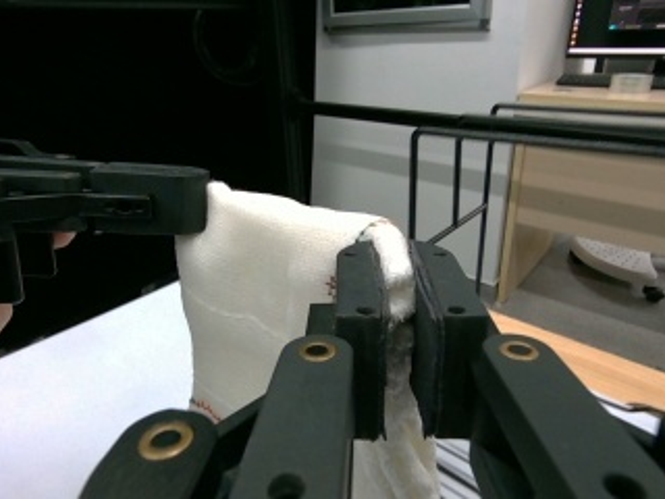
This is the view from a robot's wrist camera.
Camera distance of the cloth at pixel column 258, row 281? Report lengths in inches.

6.5 inches

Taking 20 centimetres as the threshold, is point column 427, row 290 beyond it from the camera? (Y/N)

N

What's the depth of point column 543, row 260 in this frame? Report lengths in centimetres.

189.9 centimetres

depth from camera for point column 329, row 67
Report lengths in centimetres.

173.0 centimetres

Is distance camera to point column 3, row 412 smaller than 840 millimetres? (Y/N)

Y

